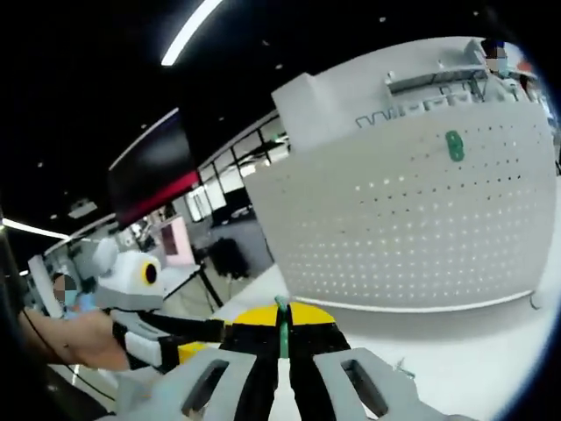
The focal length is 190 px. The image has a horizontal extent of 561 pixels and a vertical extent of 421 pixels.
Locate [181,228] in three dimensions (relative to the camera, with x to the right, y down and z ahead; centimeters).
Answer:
(-45.4, 5.1, 73.2)

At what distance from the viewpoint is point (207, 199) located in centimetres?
528.4

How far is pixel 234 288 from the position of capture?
2.40 m

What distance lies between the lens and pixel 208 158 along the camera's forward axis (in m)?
4.91

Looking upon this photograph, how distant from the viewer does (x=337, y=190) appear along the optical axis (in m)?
0.32

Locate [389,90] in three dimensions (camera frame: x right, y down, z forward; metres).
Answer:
(1.156, -1.380, 1.438)

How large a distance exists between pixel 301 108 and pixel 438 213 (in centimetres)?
282.3

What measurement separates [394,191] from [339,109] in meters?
2.71

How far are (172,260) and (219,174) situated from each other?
4.65m

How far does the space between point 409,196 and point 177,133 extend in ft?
2.45

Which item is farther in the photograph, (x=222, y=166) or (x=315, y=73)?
(x=222, y=166)

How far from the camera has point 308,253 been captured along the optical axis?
414 mm

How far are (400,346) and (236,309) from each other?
0.49 m

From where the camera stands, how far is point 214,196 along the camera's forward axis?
5287mm

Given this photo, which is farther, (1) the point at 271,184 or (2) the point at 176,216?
(2) the point at 176,216

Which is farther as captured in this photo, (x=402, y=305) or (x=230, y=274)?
(x=230, y=274)

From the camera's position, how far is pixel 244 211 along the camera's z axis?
3072 mm

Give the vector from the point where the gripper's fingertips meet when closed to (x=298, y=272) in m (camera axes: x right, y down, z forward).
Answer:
(0.026, 0.086, 0.330)

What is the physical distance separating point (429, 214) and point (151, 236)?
4719 millimetres

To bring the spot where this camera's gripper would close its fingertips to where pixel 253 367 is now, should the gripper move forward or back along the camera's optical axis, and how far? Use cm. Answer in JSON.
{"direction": "back", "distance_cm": 8.0}

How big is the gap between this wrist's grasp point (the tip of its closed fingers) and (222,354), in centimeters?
8.4

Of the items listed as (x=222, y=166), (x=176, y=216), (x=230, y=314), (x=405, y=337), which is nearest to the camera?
(x=405, y=337)

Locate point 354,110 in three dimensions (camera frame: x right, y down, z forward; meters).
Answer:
(1.028, -1.542, 2.250)

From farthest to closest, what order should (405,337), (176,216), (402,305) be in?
(176,216)
(402,305)
(405,337)

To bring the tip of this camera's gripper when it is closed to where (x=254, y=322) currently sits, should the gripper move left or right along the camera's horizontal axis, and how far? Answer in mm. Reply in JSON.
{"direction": "left", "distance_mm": 25}

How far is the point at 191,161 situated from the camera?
59.5cm

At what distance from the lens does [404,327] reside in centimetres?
26.4
